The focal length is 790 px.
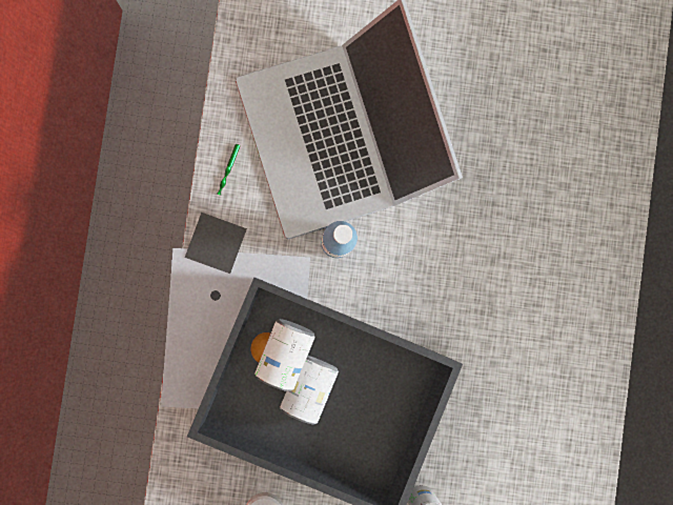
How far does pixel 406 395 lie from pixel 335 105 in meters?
0.570

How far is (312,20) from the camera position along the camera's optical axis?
1539mm

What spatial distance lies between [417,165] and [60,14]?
0.858 metres

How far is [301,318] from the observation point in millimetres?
1505

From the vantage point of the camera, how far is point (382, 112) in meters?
1.475

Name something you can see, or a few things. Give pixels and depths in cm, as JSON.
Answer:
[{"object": "can", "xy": [309, 390], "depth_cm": 142.6}, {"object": "tile", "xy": [216, 243], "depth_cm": 150.5}, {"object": "bottle", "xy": [339, 239], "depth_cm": 129.0}]

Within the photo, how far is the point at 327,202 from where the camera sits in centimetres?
151.1

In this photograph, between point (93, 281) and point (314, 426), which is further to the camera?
point (93, 281)

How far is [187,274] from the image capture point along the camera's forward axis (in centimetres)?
150.2

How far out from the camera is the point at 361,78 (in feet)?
4.929

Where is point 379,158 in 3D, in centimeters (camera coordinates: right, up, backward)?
(8.2, 18.1, -151.8)

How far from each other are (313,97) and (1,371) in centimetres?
85.8

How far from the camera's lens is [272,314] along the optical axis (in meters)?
1.503

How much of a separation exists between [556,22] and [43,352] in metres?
1.378

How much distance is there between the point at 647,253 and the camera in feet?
5.033

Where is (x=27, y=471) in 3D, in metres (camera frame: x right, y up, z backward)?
(-0.745, -0.529, -1.909)

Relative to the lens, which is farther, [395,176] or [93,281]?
[93,281]
